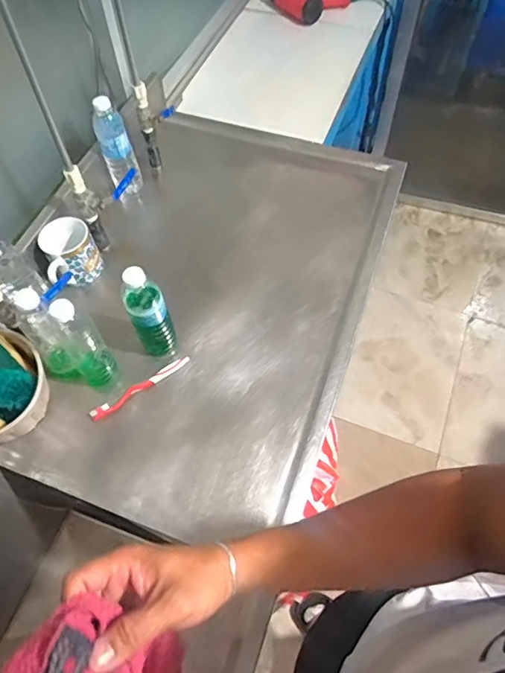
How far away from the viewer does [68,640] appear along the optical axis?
323 mm

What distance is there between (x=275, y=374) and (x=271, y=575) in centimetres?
49.8

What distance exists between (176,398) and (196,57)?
3.415 feet

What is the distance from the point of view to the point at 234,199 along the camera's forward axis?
104.0 centimetres

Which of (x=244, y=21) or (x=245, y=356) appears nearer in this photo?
(x=245, y=356)

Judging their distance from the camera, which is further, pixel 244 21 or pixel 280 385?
pixel 244 21

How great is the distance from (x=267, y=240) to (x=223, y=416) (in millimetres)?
366

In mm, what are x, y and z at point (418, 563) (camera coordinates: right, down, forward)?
(149, 205, 439)

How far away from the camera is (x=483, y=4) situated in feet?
6.635

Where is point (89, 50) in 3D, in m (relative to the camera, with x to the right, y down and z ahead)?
(-0.334, -0.584, 0.995)

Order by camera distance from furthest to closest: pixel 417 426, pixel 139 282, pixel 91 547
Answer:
pixel 417 426 > pixel 91 547 > pixel 139 282

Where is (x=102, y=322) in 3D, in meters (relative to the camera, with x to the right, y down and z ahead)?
(-0.283, -0.026, 0.918)

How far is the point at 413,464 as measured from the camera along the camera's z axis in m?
1.599

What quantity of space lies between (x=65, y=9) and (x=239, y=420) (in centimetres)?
85.6

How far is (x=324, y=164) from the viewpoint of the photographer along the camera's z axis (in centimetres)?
109.1

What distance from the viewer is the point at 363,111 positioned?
5.899ft

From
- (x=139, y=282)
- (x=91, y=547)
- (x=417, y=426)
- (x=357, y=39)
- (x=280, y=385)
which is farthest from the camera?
(x=417, y=426)

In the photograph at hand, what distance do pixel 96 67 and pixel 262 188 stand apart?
0.426 meters

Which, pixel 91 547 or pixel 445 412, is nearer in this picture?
pixel 91 547

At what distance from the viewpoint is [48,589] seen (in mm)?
1034

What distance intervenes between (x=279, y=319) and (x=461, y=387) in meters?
1.056

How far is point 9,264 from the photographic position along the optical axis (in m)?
0.792

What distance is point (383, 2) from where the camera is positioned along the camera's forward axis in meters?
1.451
